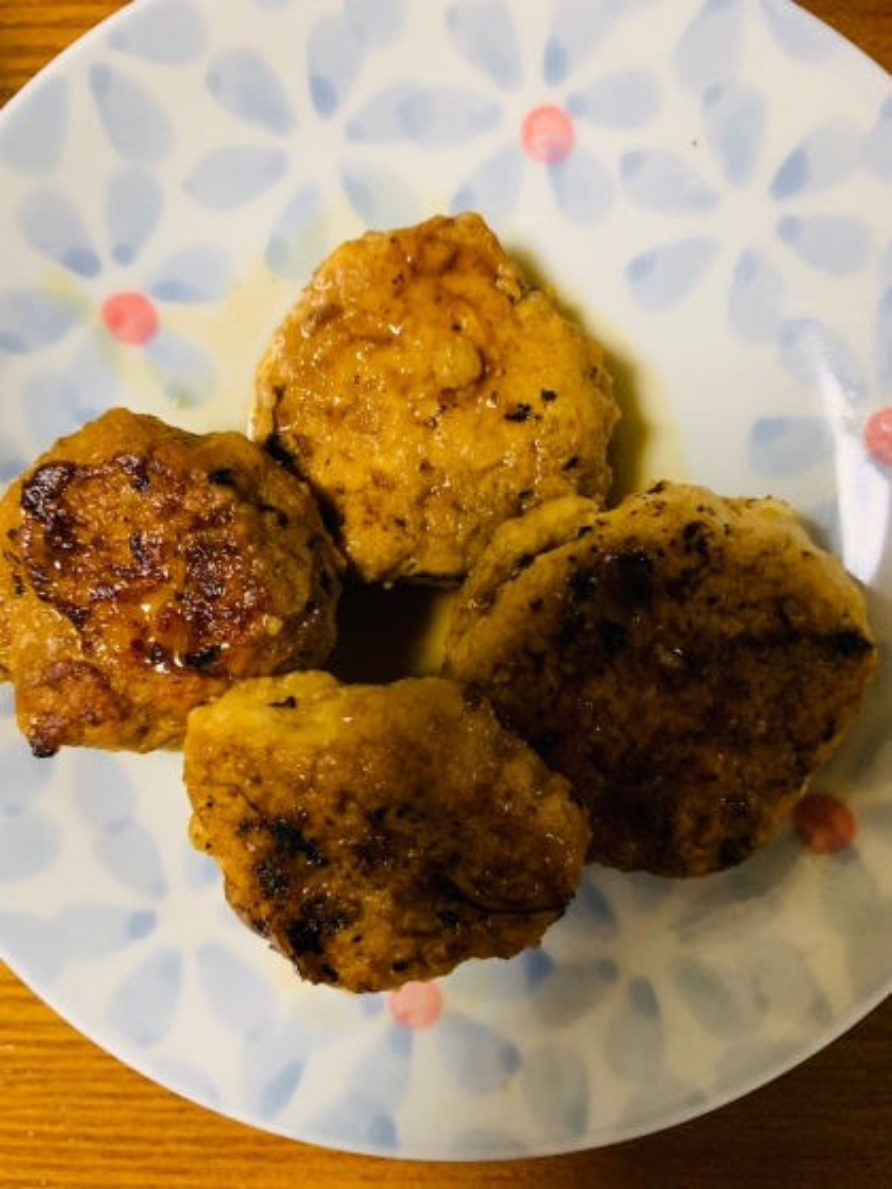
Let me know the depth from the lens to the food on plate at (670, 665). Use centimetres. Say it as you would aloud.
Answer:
nineteen centimetres
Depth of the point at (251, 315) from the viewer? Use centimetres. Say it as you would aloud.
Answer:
twenty-four centimetres
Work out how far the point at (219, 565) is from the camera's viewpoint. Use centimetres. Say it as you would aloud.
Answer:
nineteen centimetres
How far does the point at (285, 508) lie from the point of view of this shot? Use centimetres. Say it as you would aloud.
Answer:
twenty centimetres
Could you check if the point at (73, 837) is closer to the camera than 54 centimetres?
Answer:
yep
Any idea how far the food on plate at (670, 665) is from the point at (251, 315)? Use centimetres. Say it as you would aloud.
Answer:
eleven centimetres
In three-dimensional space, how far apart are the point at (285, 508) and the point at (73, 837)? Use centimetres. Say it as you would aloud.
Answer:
seven centimetres
